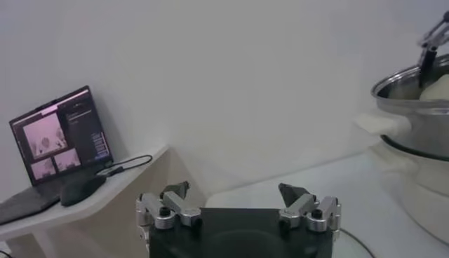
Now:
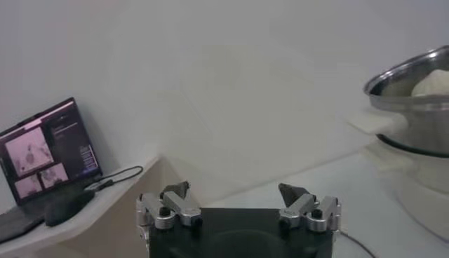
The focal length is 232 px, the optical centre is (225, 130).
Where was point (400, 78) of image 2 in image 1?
[408, 81]
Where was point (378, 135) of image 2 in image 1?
[382, 136]
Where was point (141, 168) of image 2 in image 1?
[150, 157]
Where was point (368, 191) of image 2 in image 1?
[370, 191]
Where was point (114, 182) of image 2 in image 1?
[124, 169]
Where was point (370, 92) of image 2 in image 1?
[377, 94]
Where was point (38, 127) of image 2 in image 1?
[54, 113]
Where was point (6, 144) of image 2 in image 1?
[24, 127]
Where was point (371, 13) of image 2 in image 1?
[385, 15]
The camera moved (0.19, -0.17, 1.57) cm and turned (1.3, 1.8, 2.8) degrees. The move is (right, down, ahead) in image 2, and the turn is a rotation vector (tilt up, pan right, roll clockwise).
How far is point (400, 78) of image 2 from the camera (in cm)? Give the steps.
Match in image 1: (408, 81)
Lens distortion: small
Corrected for the turn = (408, 81) rotated by (-1.3, -1.8, -2.8) degrees = (393, 79)
Disparity in x = 393 - 400 = -7 px, too small to triangulate
Estimated depth ≈ 39.4 cm
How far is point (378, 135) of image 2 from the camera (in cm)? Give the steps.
Match in image 1: (382, 136)
Lens distortion: small
Corrected for the turn = (382, 136) rotated by (-1.3, -1.8, -2.8) degrees = (372, 134)
Disparity in x = 372 - 378 = -6 px, too small to triangulate
Estimated depth ≈ 35.0 cm
